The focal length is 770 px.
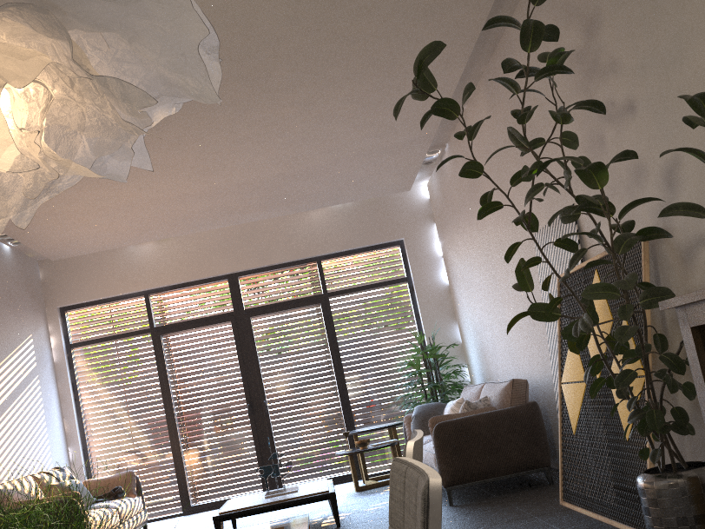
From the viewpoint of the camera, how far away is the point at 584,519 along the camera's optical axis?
15.7 feet

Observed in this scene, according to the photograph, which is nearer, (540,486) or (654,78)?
(654,78)

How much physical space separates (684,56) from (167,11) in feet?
9.98

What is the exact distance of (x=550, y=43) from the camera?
208 inches

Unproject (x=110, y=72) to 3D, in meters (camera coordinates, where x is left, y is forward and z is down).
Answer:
(0.52, 1.65, -0.41)

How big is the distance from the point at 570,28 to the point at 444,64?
1.41m

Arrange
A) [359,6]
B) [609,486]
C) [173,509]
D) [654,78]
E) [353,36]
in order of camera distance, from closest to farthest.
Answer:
[654,78] → [609,486] → [359,6] → [353,36] → [173,509]

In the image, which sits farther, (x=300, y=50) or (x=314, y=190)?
(x=314, y=190)

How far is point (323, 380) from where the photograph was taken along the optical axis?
9842mm

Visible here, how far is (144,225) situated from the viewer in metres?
8.76

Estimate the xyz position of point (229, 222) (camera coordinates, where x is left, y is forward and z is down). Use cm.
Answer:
(151, 945, -51)

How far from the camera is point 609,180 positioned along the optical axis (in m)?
4.73

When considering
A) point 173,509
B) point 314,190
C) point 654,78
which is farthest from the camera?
point 173,509

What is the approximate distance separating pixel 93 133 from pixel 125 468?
8590 mm

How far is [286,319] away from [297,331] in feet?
0.69

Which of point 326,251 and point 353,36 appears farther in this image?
point 326,251

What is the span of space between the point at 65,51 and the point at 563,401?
15.5 ft

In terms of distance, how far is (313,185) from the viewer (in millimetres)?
8656

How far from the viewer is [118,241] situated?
918cm

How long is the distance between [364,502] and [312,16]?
4625mm

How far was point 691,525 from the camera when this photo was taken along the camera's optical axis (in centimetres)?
352

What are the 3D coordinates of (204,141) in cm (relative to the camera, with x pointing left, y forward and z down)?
(127, 663, -105)

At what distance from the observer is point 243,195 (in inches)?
332
